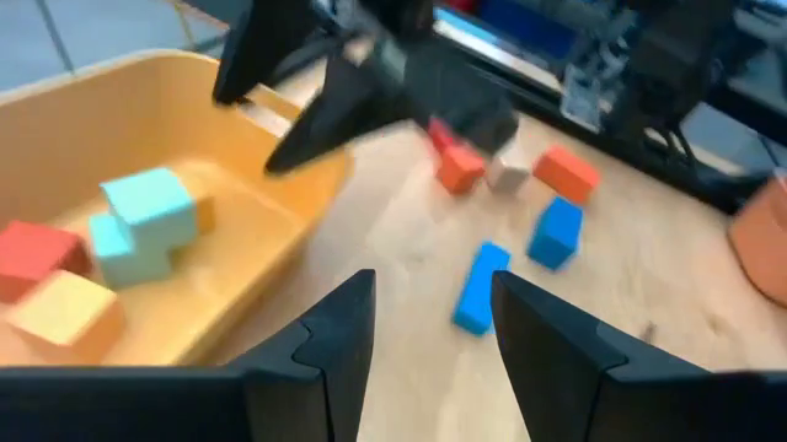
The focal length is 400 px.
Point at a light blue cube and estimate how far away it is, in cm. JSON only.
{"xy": [553, 246], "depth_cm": 32.4}
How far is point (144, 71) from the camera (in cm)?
23.4
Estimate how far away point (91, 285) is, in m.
0.185
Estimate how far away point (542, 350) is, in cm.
7.7
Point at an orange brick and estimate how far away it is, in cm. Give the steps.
Pixel: (563, 171)
Opposite edges: (541, 156), (591, 190)
Size in pixels = sqrt((591 - 541)^2 + (190 - 156)^2) = 60 px
Real size: about 6.1 cm
Depth = focal length * real size / size in pixels = 400 * 6.1 / 60 = 40.7 cm
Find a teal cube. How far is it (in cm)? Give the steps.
Pixel: (151, 203)
Opposite edges: (140, 172), (164, 249)
Size in pixels = sqrt((164 - 140)^2 + (249 - 172)^2) = 81 px
Real size: about 4.1 cm
Depth = focal length * real size / size in pixels = 400 * 4.1 / 81 = 20.2 cm
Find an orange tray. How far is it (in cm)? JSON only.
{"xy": [118, 120], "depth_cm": 23.5}
